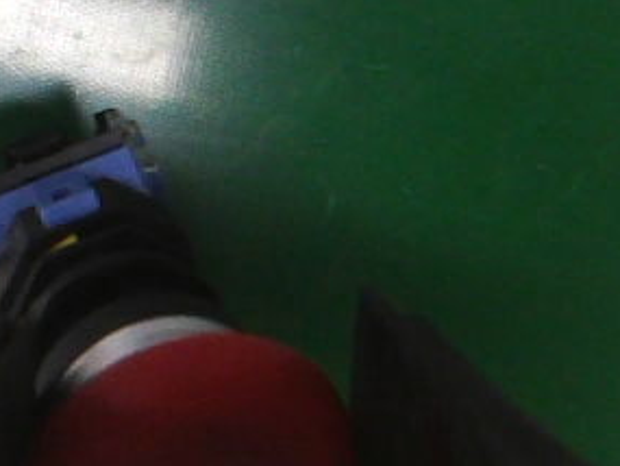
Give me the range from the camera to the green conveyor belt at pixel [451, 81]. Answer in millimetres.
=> 221 millimetres.
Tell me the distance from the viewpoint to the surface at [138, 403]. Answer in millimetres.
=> 113 millimetres.
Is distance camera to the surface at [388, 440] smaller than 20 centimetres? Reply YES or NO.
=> YES.
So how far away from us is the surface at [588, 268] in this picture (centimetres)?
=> 24.3 centimetres.
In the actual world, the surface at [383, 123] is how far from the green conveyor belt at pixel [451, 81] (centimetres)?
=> 1.7 centimetres.
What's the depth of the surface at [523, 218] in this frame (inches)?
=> 9.2 inches.
